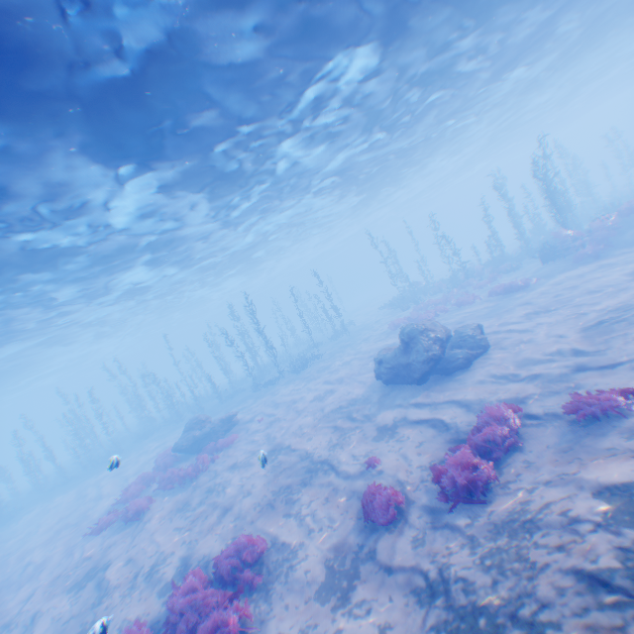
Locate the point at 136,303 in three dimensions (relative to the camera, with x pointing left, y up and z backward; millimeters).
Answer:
(18856, 1395, -33062)

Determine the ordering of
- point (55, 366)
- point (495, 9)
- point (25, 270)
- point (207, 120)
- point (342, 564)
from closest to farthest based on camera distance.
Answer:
1. point (342, 564)
2. point (207, 120)
3. point (495, 9)
4. point (25, 270)
5. point (55, 366)

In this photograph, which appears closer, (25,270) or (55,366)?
(25,270)

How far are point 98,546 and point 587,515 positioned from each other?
17170mm

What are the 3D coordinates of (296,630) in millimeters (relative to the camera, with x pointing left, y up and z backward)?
(377, -5818, -5883)

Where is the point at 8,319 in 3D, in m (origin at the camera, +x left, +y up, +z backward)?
(19.93, -0.16, -20.47)

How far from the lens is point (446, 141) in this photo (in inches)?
1171

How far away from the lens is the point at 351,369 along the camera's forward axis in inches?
813

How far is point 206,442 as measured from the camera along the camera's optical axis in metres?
19.1

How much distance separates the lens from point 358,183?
29.3 metres

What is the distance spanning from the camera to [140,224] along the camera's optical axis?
1653 centimetres

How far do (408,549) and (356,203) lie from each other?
3609cm

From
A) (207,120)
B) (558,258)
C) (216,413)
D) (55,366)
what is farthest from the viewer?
(55,366)

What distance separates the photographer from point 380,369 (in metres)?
15.3

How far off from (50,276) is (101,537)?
13.4 m

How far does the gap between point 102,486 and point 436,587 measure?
24907 mm

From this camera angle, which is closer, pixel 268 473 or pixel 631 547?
pixel 631 547

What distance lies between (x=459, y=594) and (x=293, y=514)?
5672 millimetres

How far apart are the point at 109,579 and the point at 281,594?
304 inches

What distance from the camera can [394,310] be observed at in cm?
3375

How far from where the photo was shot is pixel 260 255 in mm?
39688

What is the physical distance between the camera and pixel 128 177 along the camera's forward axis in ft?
40.5

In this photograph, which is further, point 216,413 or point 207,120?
point 216,413
